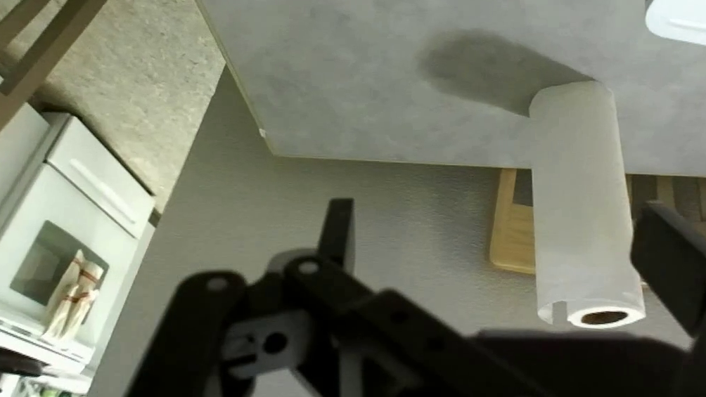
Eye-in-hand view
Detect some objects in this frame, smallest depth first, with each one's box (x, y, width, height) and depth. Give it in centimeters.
- white paper towel roll: [530, 82, 115, 247], 55.3 cm
- kitchen towel: [42, 250, 43, 89], 227.8 cm
- kitchen towel: [61, 261, 43, 79], 242.9 cm

